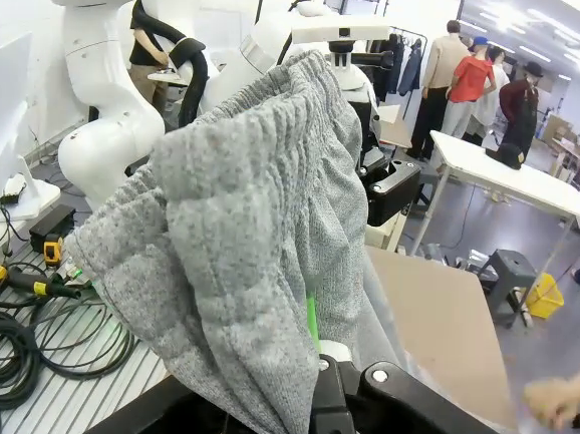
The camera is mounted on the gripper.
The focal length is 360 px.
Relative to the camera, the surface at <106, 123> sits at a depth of 0.59 meters.
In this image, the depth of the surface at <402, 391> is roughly 0.08 meters.
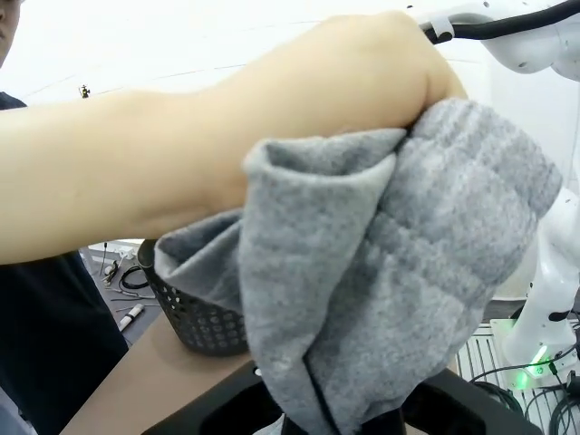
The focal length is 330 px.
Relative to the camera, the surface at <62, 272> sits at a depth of 0.44 meters.
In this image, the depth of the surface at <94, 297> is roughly 0.51 meters.
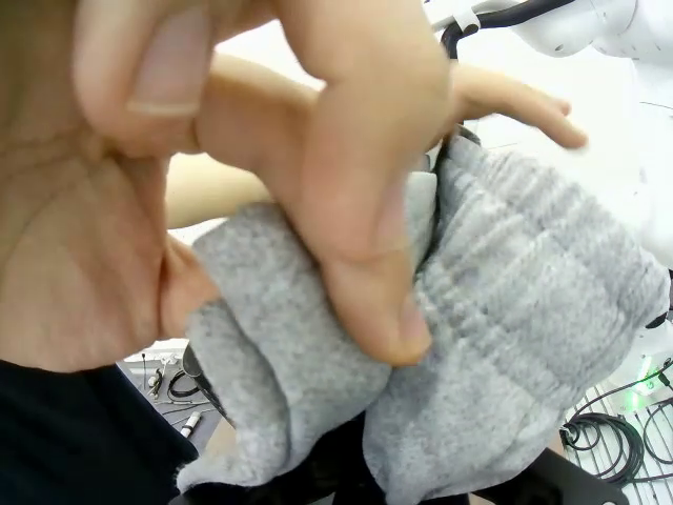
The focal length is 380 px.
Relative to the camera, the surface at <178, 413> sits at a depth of 1.85 meters.
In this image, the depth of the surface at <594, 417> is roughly 0.54 meters.
